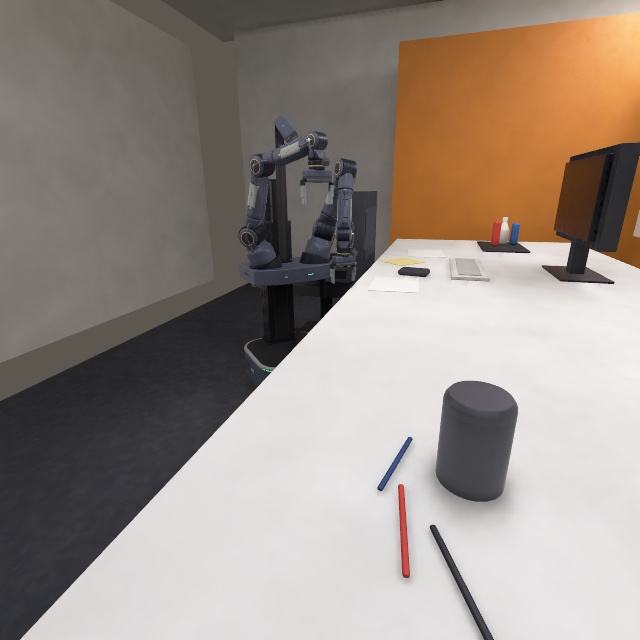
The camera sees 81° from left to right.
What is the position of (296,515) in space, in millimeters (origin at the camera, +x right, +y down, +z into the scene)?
(-29, 242, 466)

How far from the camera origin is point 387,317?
3.906 ft

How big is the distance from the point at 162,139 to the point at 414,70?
8.563ft

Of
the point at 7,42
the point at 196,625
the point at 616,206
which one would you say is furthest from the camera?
the point at 7,42

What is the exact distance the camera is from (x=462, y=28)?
129.27 inches

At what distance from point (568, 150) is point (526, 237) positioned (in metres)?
0.69

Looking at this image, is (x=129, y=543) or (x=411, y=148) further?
(x=411, y=148)

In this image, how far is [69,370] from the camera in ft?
8.30

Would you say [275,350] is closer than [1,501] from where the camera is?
No

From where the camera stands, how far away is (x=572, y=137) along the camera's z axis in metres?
2.87

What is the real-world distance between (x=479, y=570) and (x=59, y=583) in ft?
4.37

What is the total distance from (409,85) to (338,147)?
985 mm

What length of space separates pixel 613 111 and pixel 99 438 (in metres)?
3.96

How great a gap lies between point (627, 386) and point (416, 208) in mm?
2843

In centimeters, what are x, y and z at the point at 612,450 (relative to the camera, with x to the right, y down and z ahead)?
(44.7, 20.0, 57.4)

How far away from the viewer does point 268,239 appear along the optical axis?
82.02 inches

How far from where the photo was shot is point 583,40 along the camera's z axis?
268.0cm

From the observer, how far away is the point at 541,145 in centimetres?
294.4

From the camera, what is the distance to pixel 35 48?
8.852ft

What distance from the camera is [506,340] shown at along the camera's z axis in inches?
39.29

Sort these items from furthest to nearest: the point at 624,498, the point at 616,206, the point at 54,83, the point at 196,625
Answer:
the point at 54,83 > the point at 616,206 > the point at 624,498 > the point at 196,625

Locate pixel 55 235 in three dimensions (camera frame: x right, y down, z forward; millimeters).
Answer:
(-2082, -665, 2956)

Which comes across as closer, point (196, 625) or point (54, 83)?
point (196, 625)
